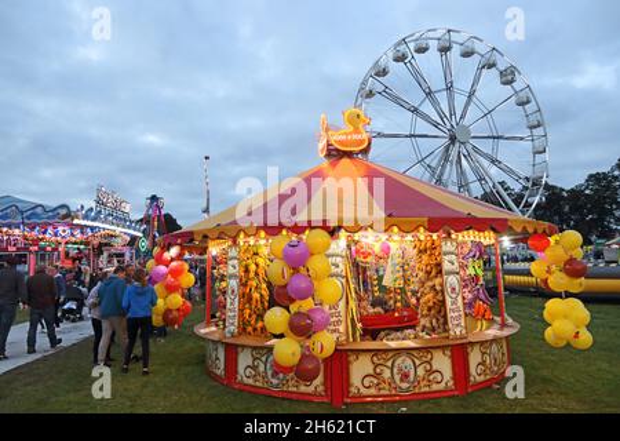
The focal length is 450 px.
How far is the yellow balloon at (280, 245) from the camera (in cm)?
447.7
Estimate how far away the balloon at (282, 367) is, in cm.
436.3
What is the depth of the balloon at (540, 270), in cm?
584.0
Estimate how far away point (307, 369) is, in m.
4.26
